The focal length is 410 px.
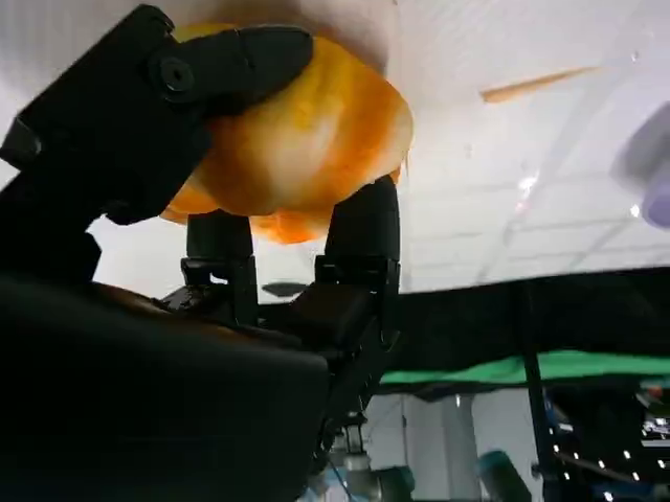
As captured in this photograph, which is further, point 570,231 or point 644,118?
point 570,231

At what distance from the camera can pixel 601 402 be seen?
2.637 meters

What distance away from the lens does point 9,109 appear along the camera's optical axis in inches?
6.57

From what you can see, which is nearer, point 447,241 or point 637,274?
point 447,241

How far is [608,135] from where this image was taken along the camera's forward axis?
0.200 meters

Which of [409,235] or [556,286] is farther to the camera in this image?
[556,286]

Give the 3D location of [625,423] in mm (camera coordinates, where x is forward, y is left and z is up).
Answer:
(2567, -1835, -1067)

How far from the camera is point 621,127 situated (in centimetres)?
19.4

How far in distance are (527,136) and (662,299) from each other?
717 millimetres

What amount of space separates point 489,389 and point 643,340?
0.508 metres

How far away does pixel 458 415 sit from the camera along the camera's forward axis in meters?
1.526

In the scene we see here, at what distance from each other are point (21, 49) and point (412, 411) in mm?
1653

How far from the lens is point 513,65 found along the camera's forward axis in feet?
0.500

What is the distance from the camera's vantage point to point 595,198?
0.891 ft

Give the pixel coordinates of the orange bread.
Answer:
(293,145)

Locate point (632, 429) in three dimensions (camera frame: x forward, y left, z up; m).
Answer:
(2.550, -1.869, -1.099)

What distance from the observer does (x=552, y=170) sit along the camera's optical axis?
0.765 ft

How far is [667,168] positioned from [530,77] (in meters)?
0.108
